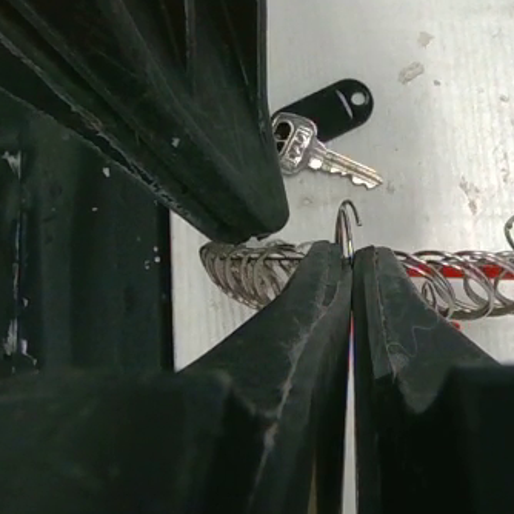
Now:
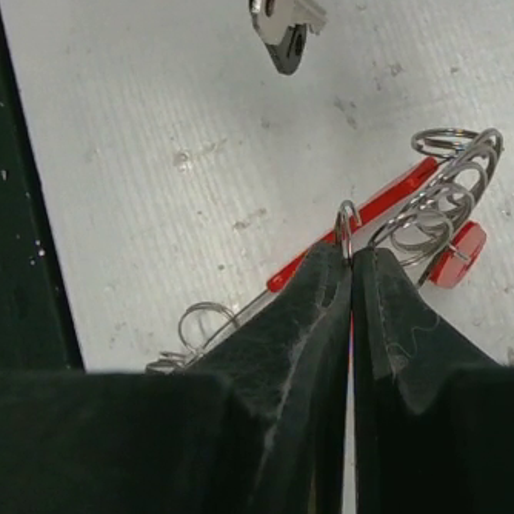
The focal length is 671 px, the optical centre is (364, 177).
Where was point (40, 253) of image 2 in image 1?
[156, 259]
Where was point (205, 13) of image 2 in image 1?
[356, 70]
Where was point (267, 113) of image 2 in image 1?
[394, 178]
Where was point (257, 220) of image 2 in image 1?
hidden
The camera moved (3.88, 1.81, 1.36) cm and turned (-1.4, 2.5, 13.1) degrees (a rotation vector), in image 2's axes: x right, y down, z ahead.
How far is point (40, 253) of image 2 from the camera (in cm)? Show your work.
In image 1: (156, 259)
Lens distortion: small
Corrected for the turn = (156, 259) rotated by (1.4, -2.5, -13.1) degrees = (147, 292)
Parallax in x = 147 − 40 = 107 px
Pixels from centre = 147 − 364 = -217 px
Depth = (focal length × move right − pixels from centre × move ahead) / parallax = (671 × 3.88 − (-217) × 1.36) / 107 = (2603.48 − (-295.12)) / 107 = 2898.6 / 107 = 27.1 cm
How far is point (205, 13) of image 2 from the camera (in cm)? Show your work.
In image 1: (356, 70)
Lens distortion: small
Corrected for the turn = (356, 70) rotated by (1.4, -2.5, -13.1) degrees = (301, 61)
Parallax in x = 301 − 205 = 96 px
Pixels from centre = 301 − 364 = -63 px
Depth = (focal length × move right − pixels from centre × move ahead) / parallax = (671 × 3.88 − (-63) × 1.36) / 96 = (2603.48 − (-85.68)) / 96 = 2689.16 / 96 = 28.0 cm
